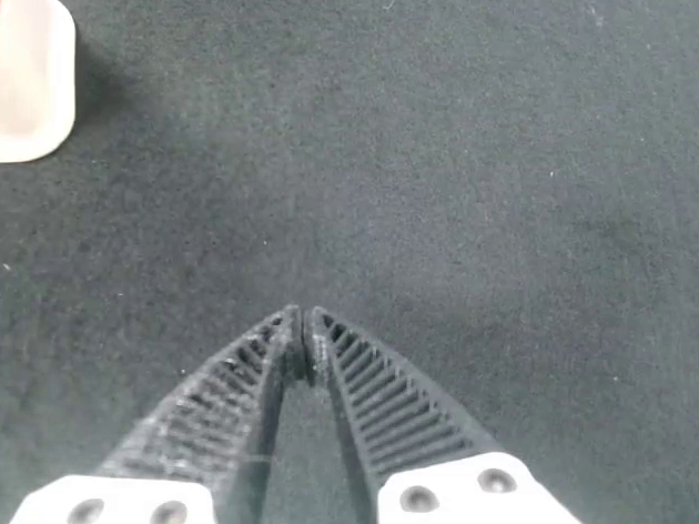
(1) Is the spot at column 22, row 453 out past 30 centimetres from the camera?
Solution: no
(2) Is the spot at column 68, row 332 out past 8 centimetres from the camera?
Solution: yes
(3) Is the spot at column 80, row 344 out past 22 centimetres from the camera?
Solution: no
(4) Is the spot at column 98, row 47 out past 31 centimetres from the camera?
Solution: no
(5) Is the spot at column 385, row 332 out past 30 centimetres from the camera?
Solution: no
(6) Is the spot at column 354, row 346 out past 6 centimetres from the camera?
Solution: yes
